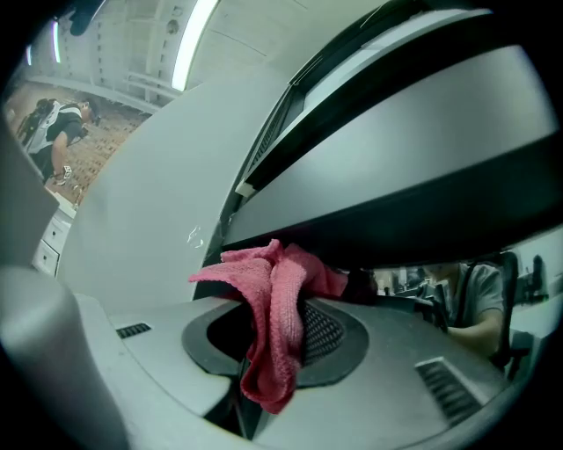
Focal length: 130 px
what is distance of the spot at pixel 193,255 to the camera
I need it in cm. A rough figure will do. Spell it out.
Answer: twenty centimetres
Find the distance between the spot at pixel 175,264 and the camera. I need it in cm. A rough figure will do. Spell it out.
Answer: eighteen centimetres
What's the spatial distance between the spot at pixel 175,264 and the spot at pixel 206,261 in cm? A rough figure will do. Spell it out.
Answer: six centimetres
